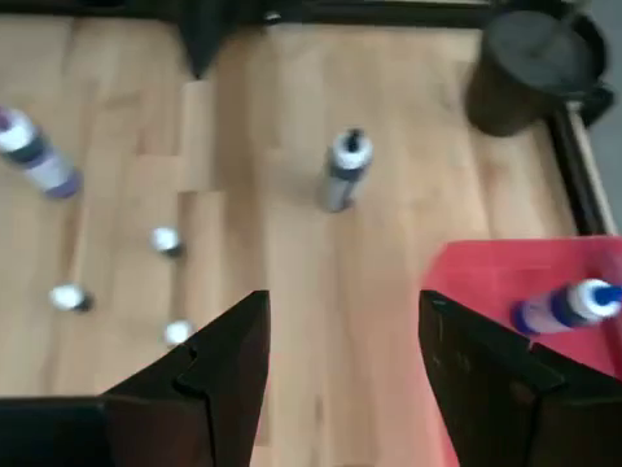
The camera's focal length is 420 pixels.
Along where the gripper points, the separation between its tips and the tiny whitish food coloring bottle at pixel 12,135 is 0.224 metres.
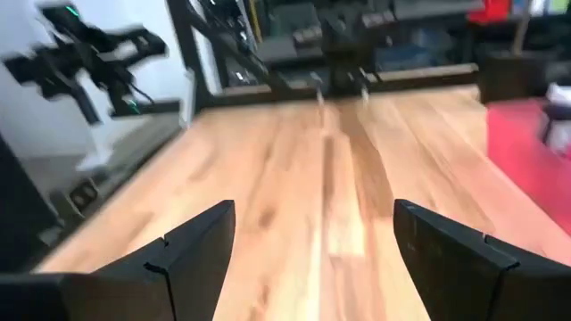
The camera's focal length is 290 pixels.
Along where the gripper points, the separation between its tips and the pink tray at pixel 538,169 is 0.177 metres.
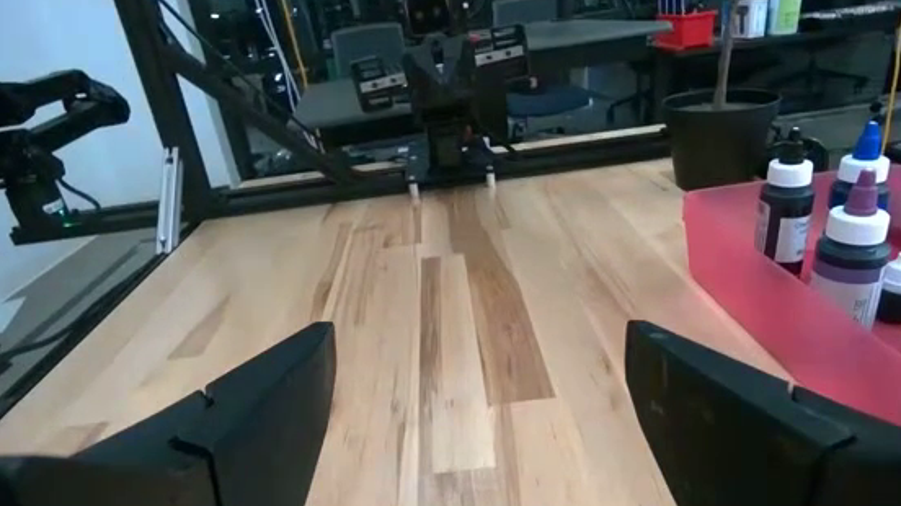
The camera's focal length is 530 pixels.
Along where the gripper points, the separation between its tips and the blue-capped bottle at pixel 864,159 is 0.270 metres.
